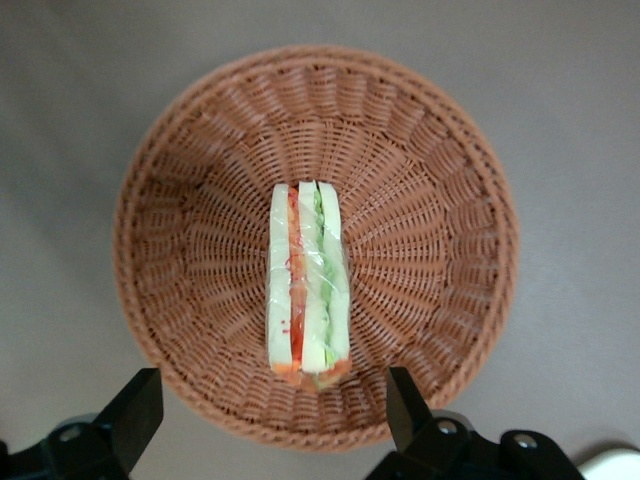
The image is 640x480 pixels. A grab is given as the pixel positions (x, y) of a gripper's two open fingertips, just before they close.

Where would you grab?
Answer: [[248, 316], [375, 307]]

